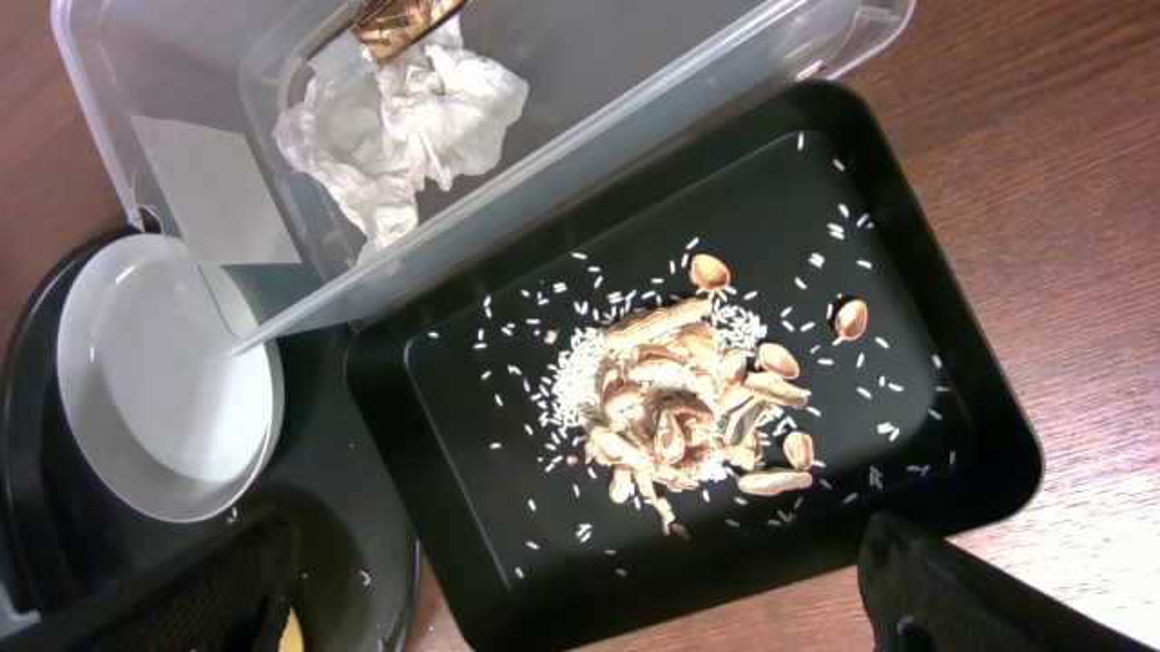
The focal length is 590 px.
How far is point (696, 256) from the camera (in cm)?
28.7
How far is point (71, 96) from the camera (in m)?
0.413
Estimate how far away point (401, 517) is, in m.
0.348
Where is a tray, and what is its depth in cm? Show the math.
Pixel: (791, 171)
Endpoints: (423, 541), (950, 275)
Size in the image = √((950 - 423)² + (541 - 275)²) = 590 px
Real size ≈ 27.8 cm
Depth = focal length · real size / size in the image = 590 · 27.8 / 590 = 27.8 cm
